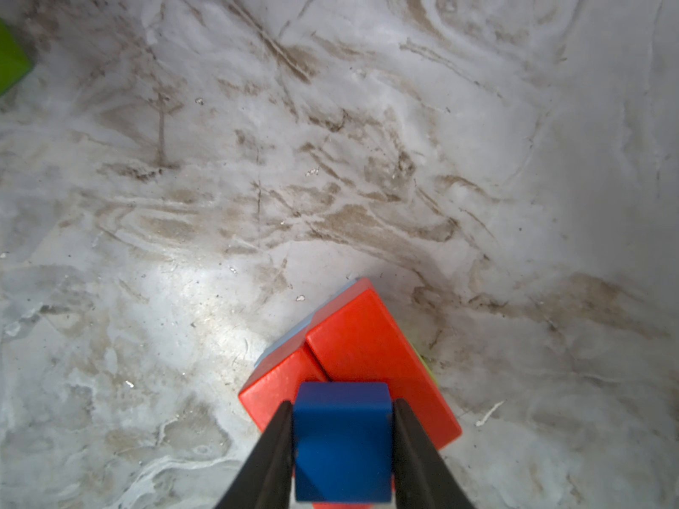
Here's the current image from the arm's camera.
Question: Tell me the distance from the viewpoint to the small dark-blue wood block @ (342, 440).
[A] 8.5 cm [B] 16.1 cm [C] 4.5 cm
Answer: [A] 8.5 cm

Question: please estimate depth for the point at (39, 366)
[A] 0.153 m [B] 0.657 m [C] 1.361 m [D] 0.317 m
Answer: [A] 0.153 m

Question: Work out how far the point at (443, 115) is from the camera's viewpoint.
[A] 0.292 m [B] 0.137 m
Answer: [B] 0.137 m

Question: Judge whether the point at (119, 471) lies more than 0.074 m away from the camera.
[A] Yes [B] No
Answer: [A] Yes

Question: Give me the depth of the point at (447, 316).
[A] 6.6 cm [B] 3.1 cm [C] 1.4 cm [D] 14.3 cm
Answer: [D] 14.3 cm

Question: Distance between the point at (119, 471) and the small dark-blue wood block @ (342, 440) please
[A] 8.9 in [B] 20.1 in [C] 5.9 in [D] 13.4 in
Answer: [C] 5.9 in

